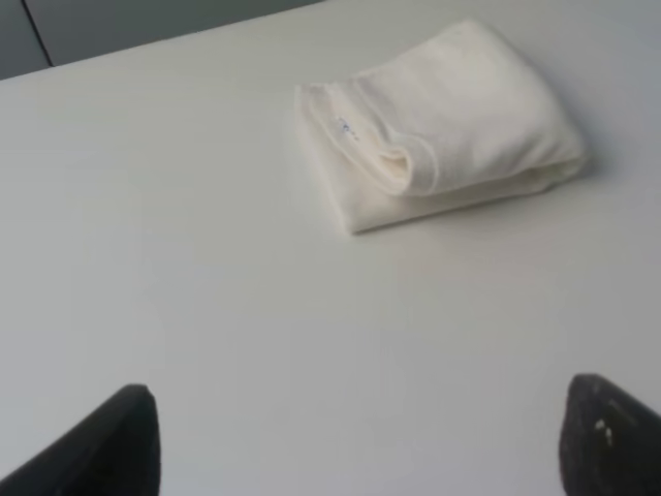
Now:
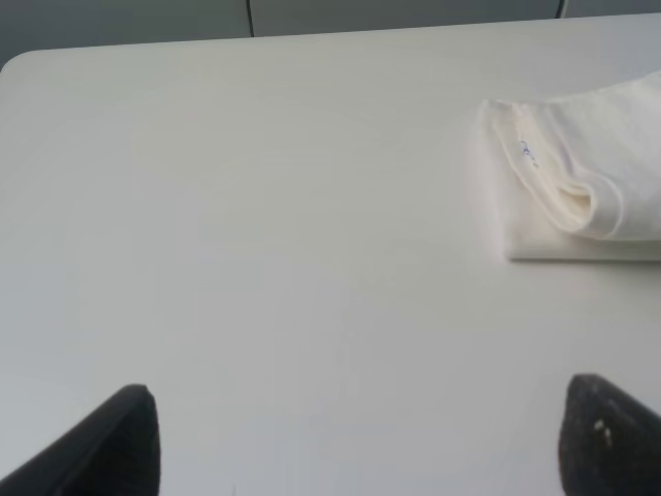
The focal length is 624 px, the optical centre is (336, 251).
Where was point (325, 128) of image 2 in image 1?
[145, 145]
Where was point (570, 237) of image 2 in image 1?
[399, 199]
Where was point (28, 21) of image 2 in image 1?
out of view
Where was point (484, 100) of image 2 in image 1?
[297, 86]
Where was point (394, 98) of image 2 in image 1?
[209, 101]
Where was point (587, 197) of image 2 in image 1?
[404, 159]
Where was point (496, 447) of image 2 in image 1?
[374, 414]
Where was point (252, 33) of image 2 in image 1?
[49, 63]
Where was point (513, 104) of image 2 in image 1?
[325, 85]
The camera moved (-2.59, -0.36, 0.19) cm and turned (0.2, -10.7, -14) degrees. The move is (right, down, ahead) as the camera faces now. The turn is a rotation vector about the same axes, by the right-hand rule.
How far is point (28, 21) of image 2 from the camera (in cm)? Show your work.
In image 1: out of view, so can't triangulate
Depth ~ 70.5 cm
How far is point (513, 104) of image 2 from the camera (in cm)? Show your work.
In image 1: (325, 85)
Lens distortion: small
With the camera's turn undone = (325, 85) rotated by (-0.2, 10.7, 14) degrees = (483, 101)
Disparity in x = 483 - 513 = -30 px
Pixels from centre = 483 - 336 = 147 px
Depth = (focal length * move right - pixels from centre * move ahead) / disparity = (624 * (-2.59) - 147 * 0.19) / (-30) = (-1616.16 - 27.93) / (-30) = -1644.09 / (-30) = 54.8 cm
